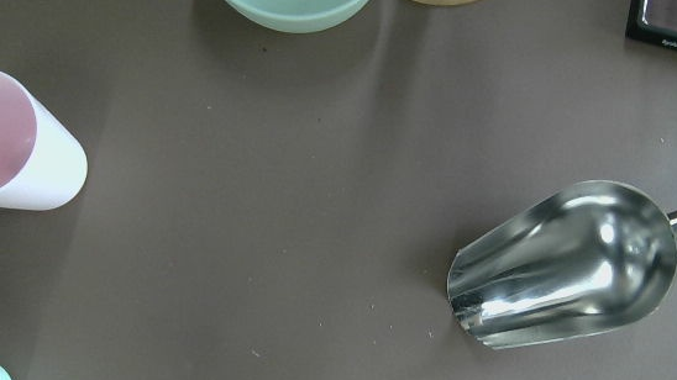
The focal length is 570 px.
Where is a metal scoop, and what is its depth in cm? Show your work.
Position in the image: (568, 264)
Edge pixels: (601, 180), (646, 315)
Apparent size = sqrt((646 - 601)^2 + (315 - 180)^2) = 142 px
Actual size ≈ 9.2 cm
Depth = focal length * actual size / apparent size = 570 * 9.2 / 142 = 36.9 cm
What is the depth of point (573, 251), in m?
0.375
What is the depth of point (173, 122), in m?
0.403
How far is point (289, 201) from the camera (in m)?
0.401
